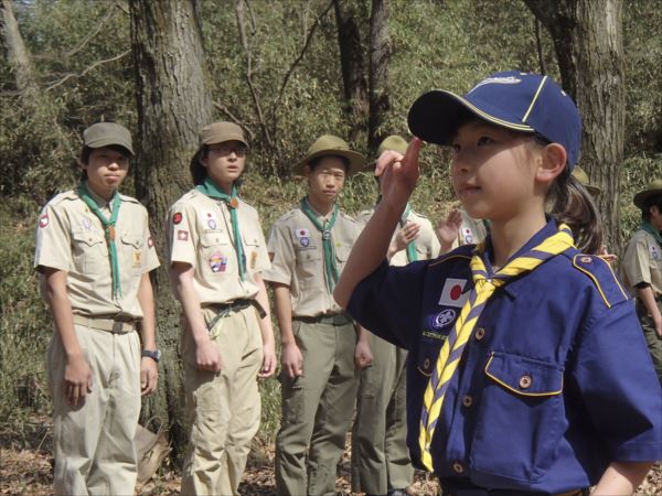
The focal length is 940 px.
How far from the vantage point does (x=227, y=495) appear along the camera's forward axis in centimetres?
530

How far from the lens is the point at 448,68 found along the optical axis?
15898mm

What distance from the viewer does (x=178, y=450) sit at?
21.2 ft

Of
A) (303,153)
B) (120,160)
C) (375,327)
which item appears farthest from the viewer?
(303,153)

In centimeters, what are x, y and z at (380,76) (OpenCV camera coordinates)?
(80, -280, 1533)

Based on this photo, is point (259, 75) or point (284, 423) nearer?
point (284, 423)

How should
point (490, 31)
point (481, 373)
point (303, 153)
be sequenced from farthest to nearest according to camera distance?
1. point (490, 31)
2. point (303, 153)
3. point (481, 373)

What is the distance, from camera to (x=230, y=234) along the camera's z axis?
5379 millimetres

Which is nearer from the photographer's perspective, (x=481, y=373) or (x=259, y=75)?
(x=481, y=373)

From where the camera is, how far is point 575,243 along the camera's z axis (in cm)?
258

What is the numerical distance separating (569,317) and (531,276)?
0.15m

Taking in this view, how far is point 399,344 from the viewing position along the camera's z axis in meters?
2.66

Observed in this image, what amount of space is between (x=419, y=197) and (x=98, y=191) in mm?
8057

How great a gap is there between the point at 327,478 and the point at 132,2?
3.49m

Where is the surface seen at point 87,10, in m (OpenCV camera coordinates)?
(-4.52, -4.42, 17.44)

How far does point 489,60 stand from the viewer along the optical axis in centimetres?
1745

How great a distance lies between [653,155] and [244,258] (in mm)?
12943

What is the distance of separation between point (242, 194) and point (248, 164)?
1.25 meters

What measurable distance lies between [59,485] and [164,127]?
2.58m

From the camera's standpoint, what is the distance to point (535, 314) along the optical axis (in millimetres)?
2119

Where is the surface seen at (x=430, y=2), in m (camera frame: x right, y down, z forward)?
(1.92, -4.72, 18.06)

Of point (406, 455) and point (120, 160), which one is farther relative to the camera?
point (406, 455)

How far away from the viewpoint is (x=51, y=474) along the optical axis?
669cm
